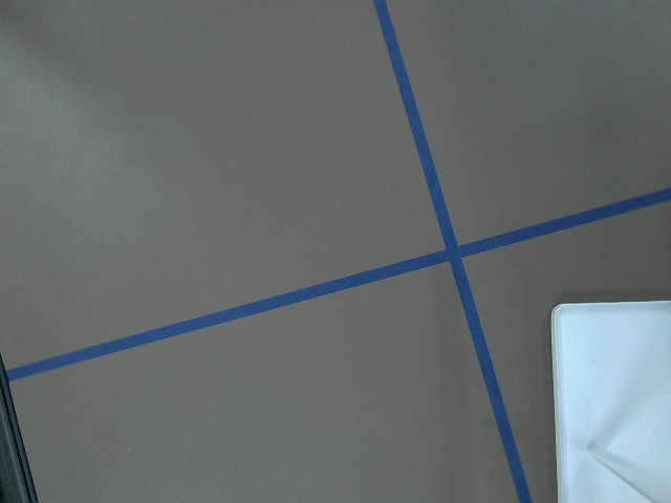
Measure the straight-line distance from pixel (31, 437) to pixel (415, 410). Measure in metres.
Best guess: 0.329 m.

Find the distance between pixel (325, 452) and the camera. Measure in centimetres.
40.5 cm from the camera.

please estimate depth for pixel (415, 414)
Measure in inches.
Approximately 15.8 in.

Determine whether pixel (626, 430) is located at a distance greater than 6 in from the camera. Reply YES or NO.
YES

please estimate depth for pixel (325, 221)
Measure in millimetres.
412 mm, roughly.

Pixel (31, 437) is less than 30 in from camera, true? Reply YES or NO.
YES

